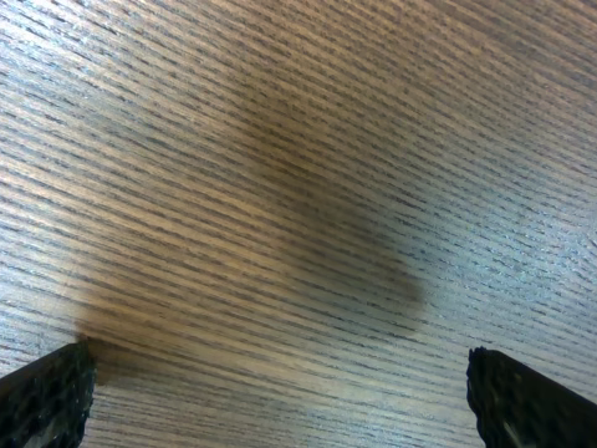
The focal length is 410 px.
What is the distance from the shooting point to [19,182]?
3.25 inches

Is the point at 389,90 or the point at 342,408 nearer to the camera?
the point at 389,90

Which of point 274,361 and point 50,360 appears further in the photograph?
point 274,361

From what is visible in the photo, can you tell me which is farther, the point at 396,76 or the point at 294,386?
the point at 294,386

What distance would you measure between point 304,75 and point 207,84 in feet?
0.07

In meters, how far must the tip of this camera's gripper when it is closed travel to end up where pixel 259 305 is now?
0.02

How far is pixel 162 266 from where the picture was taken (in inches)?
3.68

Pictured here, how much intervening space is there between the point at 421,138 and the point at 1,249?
9.7cm

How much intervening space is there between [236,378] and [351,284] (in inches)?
1.56

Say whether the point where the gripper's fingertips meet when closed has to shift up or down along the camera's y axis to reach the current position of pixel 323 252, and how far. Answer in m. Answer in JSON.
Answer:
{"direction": "up", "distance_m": 0.027}

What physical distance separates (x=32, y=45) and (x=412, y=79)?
7.7 centimetres

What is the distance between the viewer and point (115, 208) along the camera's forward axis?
0.288ft

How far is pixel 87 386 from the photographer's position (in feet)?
0.30

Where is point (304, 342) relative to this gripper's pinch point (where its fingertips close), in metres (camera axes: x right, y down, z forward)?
(0.005, -0.003, 0.012)

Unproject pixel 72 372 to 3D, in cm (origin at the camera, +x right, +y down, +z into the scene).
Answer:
(-4.9, 3.2, 8.6)

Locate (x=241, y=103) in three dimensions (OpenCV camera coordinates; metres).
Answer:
(-0.012, -0.025, 0.085)

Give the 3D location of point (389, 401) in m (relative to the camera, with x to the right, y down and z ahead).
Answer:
(0.027, 0.052, 0.118)

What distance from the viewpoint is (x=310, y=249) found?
98mm

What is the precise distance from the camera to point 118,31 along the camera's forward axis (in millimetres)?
77

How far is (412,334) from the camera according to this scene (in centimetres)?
11.2

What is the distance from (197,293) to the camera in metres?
0.10

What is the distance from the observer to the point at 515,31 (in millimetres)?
91

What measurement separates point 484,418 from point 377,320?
0.03m

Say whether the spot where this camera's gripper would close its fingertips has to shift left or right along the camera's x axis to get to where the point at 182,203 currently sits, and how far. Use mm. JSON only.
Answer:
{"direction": "left", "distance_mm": 23}

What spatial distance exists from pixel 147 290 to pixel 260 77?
55mm
